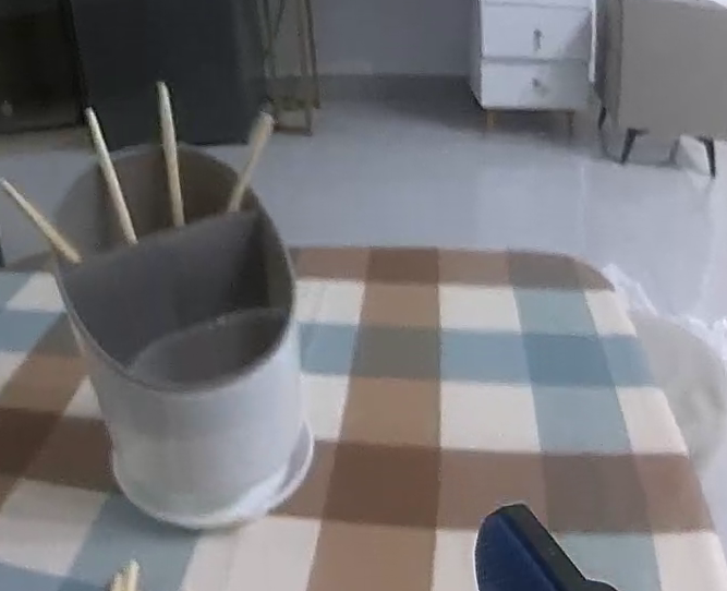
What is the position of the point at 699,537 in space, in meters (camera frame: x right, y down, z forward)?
(0.199, 0.131, 0.333)

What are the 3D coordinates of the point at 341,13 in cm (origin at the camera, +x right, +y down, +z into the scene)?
(-3.9, -99.1, 224.2)

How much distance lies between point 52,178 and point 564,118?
5.286 ft

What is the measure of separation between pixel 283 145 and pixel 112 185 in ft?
5.42

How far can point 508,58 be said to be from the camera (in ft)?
6.04

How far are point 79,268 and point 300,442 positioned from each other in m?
0.16

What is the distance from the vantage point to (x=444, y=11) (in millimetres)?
2228

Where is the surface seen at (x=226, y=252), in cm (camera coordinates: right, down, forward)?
(-6.9, -2.2, 33.7)

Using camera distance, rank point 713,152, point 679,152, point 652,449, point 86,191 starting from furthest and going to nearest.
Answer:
point 679,152 > point 713,152 > point 652,449 > point 86,191

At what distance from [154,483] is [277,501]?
0.07 metres

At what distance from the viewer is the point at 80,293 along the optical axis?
29.5cm

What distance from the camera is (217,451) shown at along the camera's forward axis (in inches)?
12.18

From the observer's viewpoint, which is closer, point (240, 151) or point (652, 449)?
point (652, 449)

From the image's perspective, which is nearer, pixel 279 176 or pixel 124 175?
pixel 124 175

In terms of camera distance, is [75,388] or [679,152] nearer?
[75,388]

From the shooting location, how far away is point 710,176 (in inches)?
69.50

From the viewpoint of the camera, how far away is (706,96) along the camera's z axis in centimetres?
163.4

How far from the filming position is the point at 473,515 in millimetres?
354

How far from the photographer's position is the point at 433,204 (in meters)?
1.57

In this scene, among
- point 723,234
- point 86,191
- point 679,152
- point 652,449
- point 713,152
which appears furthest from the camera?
point 679,152

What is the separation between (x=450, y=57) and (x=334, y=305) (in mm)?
2010

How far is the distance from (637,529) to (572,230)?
117.9 centimetres

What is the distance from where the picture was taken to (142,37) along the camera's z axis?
5.728 feet
